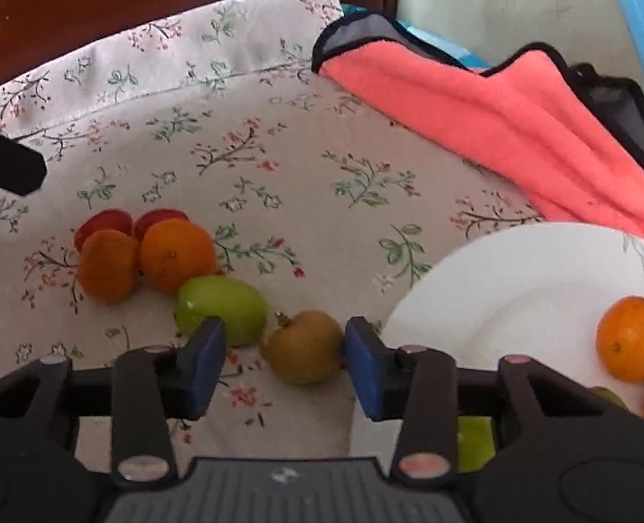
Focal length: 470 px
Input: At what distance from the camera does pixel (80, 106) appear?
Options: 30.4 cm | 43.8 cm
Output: 30.4 cm
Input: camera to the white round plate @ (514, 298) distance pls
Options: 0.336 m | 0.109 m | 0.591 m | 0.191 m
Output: 0.191 m
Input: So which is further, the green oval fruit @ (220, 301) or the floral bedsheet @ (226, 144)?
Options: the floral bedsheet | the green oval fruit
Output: the floral bedsheet
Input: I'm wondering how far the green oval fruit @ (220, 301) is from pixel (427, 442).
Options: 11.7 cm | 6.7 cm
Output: 11.7 cm
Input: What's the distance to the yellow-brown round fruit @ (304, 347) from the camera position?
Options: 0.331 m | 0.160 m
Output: 0.160 m
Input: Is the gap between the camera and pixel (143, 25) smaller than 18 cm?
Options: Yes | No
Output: No
